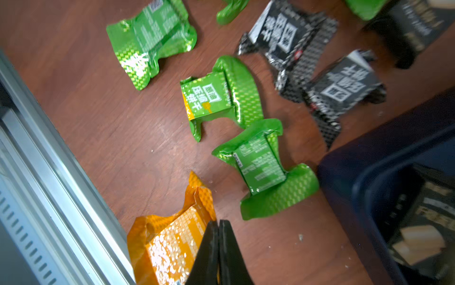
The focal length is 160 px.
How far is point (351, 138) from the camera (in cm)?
14.3
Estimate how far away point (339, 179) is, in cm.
10.3
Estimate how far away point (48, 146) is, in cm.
19.4
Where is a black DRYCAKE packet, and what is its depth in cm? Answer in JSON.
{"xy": [289, 35], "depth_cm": 12.6}
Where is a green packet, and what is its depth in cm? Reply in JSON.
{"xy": [278, 187], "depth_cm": 13.7}
